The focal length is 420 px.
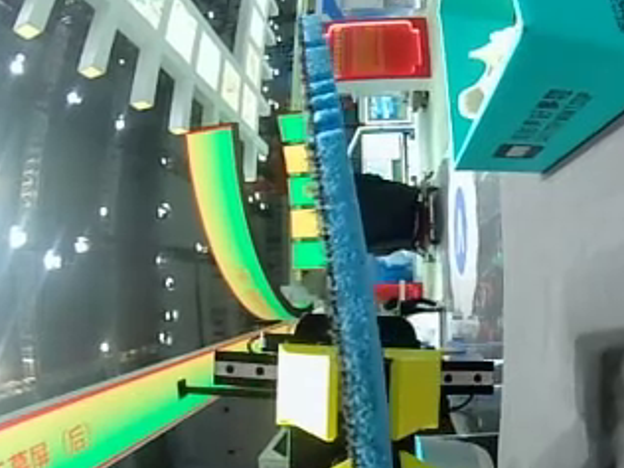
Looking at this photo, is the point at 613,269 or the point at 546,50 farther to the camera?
the point at 613,269

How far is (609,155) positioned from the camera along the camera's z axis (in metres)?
0.349

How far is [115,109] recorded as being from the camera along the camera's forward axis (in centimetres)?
645.2

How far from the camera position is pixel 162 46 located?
7.181 meters

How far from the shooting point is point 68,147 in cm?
556.5

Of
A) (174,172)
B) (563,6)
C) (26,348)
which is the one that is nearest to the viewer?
(563,6)

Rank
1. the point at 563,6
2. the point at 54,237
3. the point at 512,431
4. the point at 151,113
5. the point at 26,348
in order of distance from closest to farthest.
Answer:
the point at 563,6
the point at 512,431
the point at 26,348
the point at 54,237
the point at 151,113

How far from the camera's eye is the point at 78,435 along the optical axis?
501.5 cm

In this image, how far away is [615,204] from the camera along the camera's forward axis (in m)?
0.340

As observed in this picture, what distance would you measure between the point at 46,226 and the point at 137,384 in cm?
296.0

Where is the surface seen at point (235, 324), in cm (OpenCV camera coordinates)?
(-170.4, 193.9, 898.6)

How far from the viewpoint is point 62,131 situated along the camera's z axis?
17.856 ft

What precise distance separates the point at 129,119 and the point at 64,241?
8.099ft

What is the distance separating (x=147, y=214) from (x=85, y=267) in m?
1.661

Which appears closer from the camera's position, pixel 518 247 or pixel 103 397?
pixel 518 247

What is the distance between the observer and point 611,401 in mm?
321

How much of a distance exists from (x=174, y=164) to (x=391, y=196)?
4.240 meters

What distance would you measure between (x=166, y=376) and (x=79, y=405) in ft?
6.394

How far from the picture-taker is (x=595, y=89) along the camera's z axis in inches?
11.05

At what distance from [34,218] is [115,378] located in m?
2.854

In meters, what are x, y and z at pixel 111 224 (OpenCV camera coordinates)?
(-3.349, -0.276, 6.442)

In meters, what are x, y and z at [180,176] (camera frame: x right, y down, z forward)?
(-2.636, -1.197, 8.091)

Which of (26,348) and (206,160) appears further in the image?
(206,160)
